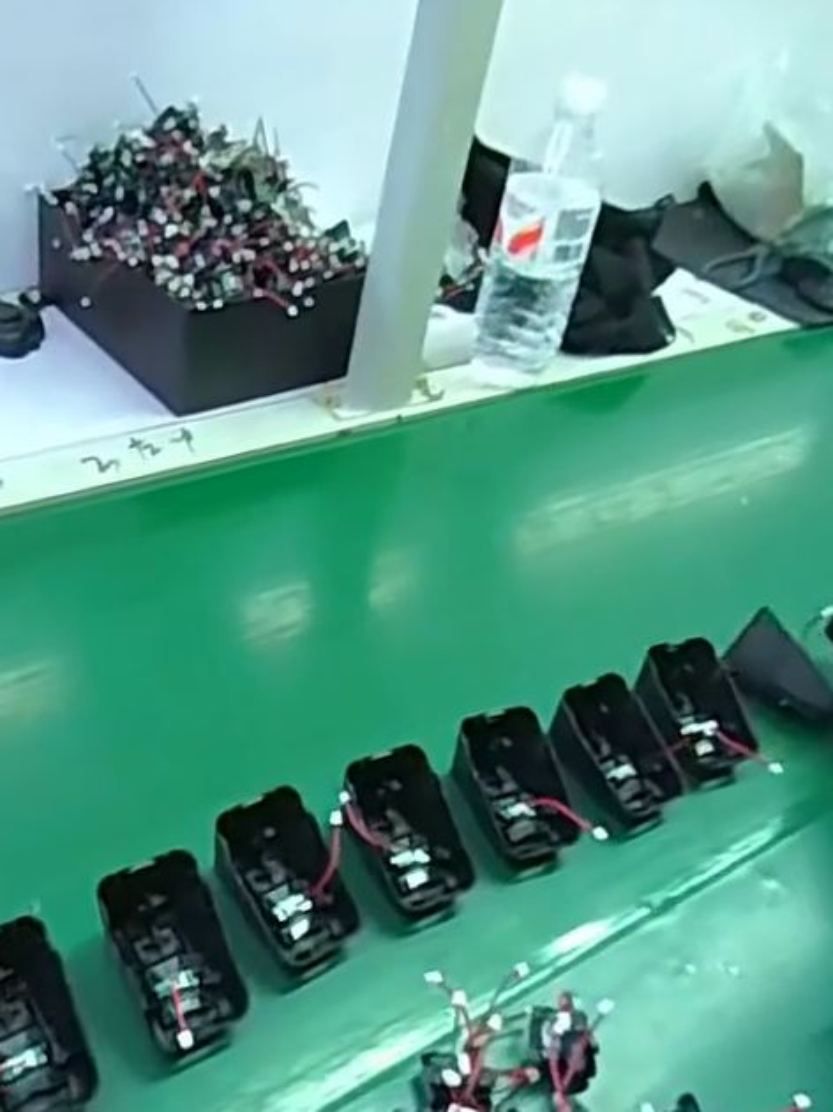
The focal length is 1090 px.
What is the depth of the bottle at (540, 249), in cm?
83.0
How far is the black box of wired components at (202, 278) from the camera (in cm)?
83.3
